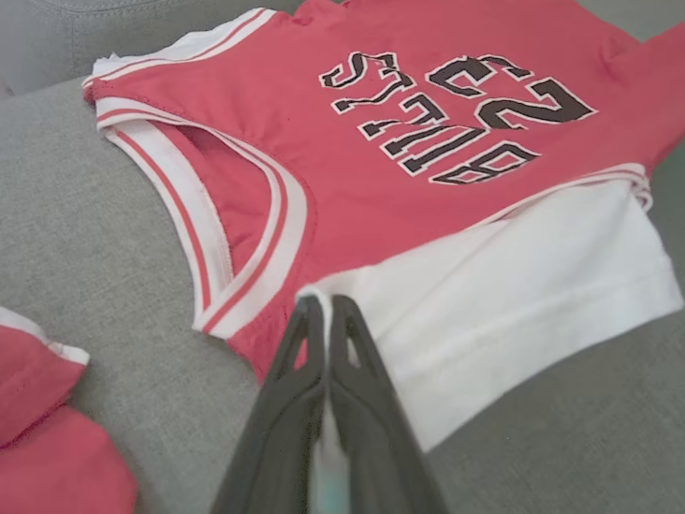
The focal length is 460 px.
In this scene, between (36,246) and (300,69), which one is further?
(300,69)

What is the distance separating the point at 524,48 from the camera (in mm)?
362

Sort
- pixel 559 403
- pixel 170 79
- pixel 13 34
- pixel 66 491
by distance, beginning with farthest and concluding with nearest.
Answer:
pixel 13 34, pixel 170 79, pixel 559 403, pixel 66 491

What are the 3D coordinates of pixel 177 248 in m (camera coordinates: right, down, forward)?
(-0.079, -0.004, 0.216)

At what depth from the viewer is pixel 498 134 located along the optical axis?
0.905 feet

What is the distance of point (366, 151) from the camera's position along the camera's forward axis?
0.854ft

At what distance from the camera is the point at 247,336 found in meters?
0.184

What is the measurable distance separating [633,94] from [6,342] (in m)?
0.363

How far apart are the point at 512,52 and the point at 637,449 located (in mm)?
285

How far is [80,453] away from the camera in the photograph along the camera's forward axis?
0.477 feet

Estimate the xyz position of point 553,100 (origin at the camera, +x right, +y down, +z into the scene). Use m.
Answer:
(0.140, -0.104, 0.311)

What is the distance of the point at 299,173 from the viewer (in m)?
0.247

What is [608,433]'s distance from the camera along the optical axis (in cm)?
19.8

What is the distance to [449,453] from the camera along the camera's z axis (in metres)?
0.181

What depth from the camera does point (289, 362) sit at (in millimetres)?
85

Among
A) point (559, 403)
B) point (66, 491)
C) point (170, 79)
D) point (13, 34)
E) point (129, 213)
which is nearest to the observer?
point (66, 491)

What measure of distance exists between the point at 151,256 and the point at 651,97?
0.302 meters

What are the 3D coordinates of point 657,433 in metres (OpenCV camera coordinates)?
(0.140, 0.079, 0.202)

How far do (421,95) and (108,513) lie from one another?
10.90 inches

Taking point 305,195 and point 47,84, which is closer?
point 305,195

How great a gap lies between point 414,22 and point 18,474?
1.276ft

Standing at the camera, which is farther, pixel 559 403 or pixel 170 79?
pixel 170 79

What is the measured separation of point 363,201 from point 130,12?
36.0cm
